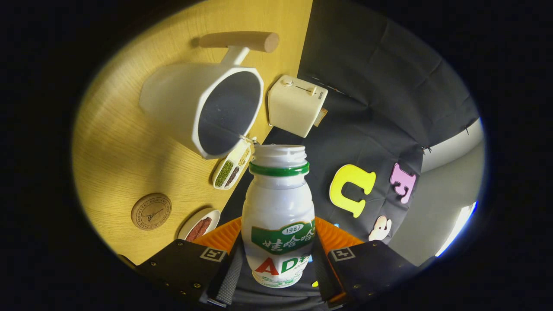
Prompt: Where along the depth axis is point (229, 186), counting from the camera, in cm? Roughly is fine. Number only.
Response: 43

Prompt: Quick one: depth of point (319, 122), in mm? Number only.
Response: 474

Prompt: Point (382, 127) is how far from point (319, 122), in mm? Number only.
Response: 784

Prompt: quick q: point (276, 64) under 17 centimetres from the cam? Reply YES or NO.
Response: NO

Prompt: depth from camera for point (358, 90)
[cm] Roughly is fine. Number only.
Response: 80

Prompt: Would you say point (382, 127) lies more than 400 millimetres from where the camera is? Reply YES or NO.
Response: YES

